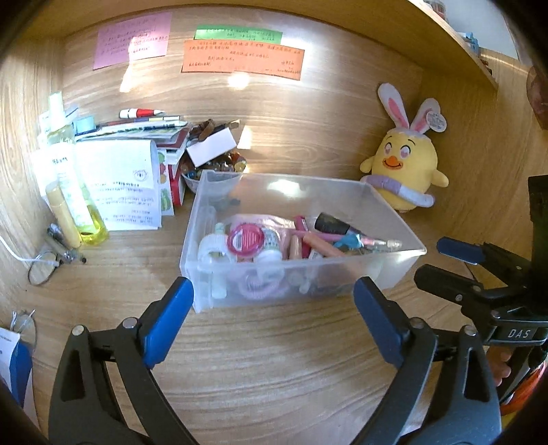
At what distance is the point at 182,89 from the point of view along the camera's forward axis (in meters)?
0.280

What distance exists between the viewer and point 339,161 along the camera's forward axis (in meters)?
0.448

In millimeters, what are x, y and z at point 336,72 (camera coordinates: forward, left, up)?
(317, -120, 288)

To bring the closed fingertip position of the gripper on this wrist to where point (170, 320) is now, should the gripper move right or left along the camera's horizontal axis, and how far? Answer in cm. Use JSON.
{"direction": "left", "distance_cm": 4.7}

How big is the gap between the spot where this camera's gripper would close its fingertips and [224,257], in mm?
72

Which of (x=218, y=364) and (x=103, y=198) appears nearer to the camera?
(x=218, y=364)

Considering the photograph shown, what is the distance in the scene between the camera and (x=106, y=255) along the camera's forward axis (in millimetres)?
215

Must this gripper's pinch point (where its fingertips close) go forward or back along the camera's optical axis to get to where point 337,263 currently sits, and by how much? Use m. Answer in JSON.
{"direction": "forward", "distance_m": 0.042}

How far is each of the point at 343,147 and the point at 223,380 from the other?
0.461 meters

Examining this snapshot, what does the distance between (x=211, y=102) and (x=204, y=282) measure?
11.80 inches

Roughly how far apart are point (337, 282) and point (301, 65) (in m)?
0.357

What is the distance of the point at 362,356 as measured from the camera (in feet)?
0.553

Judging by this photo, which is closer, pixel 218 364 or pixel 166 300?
pixel 166 300

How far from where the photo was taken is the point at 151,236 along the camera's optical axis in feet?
0.855

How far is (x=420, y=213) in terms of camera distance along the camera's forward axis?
0.421 m

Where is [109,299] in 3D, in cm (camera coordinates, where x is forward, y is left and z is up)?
(17.2, 18.5, -8.6)

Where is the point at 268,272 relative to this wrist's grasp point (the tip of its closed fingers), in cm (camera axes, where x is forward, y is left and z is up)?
(3.3, 0.5, -0.5)

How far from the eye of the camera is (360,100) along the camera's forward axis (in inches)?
14.29

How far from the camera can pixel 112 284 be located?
7.36 inches

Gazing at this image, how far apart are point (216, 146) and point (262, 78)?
0.150 metres

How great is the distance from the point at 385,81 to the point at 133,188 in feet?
1.686

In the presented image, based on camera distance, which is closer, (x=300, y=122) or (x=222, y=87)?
(x=222, y=87)

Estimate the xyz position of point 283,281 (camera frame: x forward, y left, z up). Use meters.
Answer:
(0.179, -0.008, -0.052)

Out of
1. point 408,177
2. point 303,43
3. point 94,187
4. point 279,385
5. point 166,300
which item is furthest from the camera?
point 408,177

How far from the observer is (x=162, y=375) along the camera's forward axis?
0.129 m

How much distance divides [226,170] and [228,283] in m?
0.199

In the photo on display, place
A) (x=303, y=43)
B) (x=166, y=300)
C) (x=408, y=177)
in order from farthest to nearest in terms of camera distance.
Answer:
(x=408, y=177) > (x=303, y=43) > (x=166, y=300)
